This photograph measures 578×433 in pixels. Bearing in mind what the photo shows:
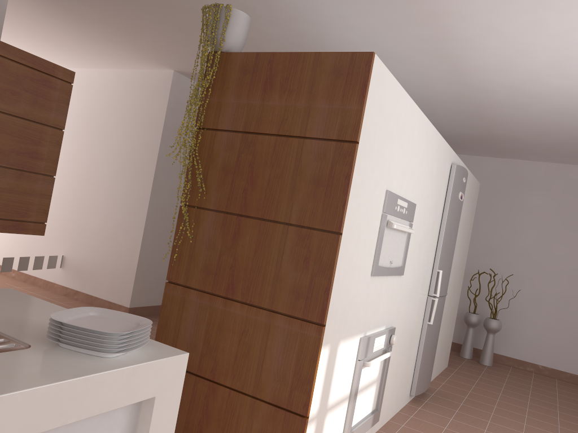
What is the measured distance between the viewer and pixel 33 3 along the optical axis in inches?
149

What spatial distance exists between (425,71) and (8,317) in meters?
3.22

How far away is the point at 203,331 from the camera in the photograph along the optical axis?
2.43 m

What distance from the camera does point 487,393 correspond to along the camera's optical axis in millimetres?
4570

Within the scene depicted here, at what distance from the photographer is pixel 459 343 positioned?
20.7 feet

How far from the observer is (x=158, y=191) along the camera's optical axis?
506 centimetres

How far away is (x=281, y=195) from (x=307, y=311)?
0.54 metres

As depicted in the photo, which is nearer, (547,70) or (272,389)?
(272,389)

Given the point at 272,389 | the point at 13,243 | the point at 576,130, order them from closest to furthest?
the point at 272,389, the point at 576,130, the point at 13,243

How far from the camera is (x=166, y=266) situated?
210 inches

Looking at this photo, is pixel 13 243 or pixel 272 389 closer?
pixel 272 389

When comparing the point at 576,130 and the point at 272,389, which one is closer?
the point at 272,389

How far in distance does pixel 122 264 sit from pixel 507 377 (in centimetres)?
423

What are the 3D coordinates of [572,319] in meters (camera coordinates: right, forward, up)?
(3.27, 5.78, -1.19)

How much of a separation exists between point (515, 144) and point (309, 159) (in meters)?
4.03

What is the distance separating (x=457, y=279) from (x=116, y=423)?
438 cm

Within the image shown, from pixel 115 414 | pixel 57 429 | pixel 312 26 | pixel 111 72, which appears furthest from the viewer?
pixel 111 72

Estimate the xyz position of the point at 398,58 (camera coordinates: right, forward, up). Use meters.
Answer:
(0.78, 3.56, 1.12)

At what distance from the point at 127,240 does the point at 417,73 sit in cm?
318

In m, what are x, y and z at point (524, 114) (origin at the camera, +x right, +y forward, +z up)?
(2.04, 4.32, 0.88)

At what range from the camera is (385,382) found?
311 centimetres

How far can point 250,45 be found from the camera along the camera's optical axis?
3.84 meters

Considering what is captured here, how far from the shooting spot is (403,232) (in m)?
2.98
